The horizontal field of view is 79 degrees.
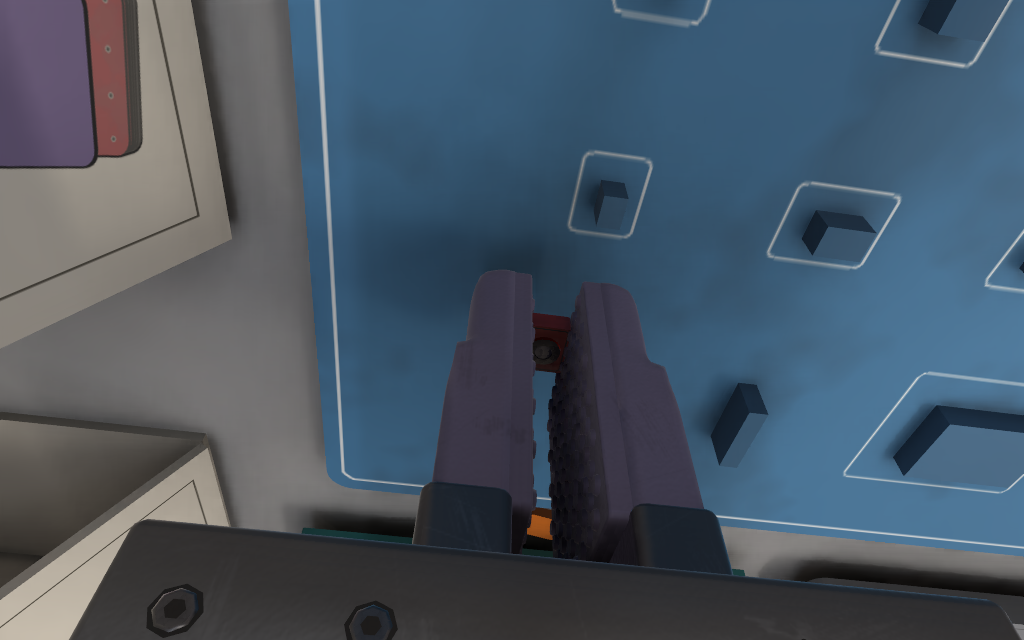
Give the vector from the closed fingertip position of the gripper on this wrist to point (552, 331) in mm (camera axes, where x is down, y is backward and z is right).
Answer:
(-4, 7, 2)

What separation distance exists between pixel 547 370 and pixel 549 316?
1.2cm

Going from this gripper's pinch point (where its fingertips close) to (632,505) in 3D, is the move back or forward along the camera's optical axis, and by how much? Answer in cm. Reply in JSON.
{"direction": "back", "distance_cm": 5.0}

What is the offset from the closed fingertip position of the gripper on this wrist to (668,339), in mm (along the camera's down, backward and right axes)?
(-1, -26, 34)

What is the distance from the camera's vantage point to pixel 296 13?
0.363 ft

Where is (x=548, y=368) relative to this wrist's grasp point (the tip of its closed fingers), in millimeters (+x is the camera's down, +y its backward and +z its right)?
(4, 1, 2)

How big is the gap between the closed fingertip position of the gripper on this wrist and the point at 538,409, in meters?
0.05

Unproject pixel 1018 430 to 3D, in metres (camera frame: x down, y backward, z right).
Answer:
(0.030, -0.167, 0.137)

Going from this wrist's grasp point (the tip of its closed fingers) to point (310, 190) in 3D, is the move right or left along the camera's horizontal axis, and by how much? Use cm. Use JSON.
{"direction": "left", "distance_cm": 4.9}

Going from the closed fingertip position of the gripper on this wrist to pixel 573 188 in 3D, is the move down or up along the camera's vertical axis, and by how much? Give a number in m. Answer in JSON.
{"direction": "up", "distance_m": 0.034}

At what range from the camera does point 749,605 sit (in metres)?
0.07

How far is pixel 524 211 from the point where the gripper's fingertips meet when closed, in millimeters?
30

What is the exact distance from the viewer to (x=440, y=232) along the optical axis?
13.9 cm

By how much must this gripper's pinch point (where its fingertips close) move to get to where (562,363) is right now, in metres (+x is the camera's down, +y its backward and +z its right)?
(0.003, 0.002, 0.004)

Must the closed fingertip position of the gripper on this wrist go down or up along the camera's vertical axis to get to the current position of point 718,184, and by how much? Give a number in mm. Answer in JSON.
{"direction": "up", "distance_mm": 34}

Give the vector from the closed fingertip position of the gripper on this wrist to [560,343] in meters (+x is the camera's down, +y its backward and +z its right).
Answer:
(-0.001, 0.005, 0.004)

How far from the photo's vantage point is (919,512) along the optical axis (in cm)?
20.2

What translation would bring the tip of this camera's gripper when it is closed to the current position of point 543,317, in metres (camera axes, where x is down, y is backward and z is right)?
(-0.006, 0.006, 0.000)
